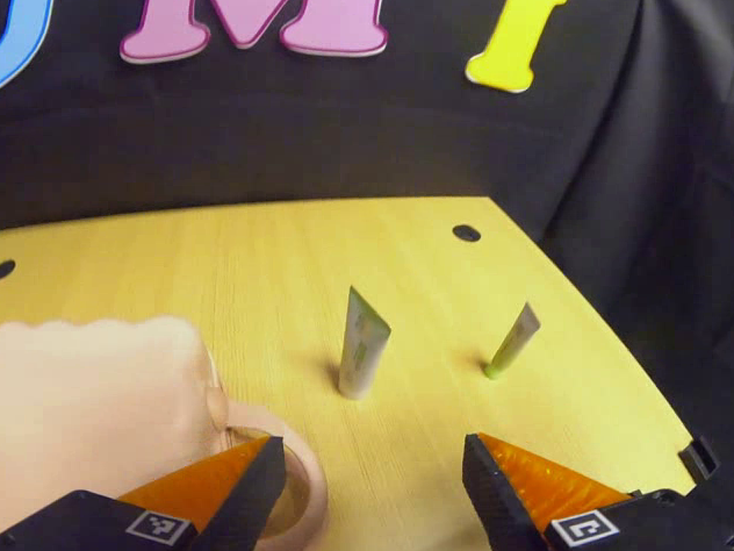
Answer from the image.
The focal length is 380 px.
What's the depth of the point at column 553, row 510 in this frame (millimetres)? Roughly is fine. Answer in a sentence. From the viewpoint of this photo, the point at column 553, row 510 is 73 millimetres away.
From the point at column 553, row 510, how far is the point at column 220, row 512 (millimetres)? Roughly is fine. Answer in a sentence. In the real scene, the point at column 553, row 510 and the point at column 220, row 512 are separated by 92 millimetres, point to point.
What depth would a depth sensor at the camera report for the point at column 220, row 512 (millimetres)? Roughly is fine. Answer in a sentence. The camera is separated from the point at column 220, row 512 by 78 millimetres.
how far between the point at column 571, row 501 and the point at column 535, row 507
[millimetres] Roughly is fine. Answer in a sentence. The direct distance between the point at column 571, row 501 and the point at column 535, row 507 works out to 11 millimetres.
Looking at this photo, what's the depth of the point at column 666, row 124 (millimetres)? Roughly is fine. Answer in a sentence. The distance between the lens and the point at column 666, row 124 is 571 millimetres.
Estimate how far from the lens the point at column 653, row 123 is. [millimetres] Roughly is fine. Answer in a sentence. The photo places the point at column 653, row 123 at a depth of 594 millimetres.
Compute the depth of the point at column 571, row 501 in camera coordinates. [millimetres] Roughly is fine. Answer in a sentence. In camera coordinates, the point at column 571, row 501 has a depth of 75 millimetres.
